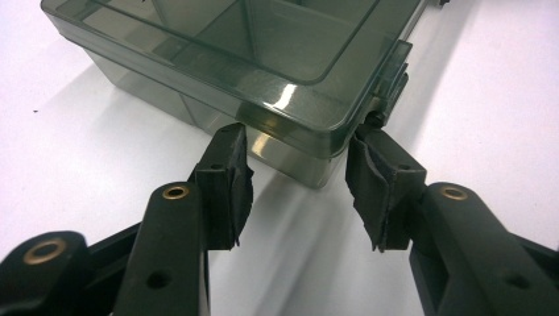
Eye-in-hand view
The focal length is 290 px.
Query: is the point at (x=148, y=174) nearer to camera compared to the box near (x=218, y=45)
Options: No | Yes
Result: No
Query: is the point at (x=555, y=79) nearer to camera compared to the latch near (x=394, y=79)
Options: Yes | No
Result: No
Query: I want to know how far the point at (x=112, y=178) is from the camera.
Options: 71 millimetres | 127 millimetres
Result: 127 millimetres
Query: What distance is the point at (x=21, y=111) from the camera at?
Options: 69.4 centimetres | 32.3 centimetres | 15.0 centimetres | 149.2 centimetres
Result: 15.0 centimetres
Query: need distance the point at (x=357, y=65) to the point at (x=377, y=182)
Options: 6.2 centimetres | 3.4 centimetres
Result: 3.4 centimetres
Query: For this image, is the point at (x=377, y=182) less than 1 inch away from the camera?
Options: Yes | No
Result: No
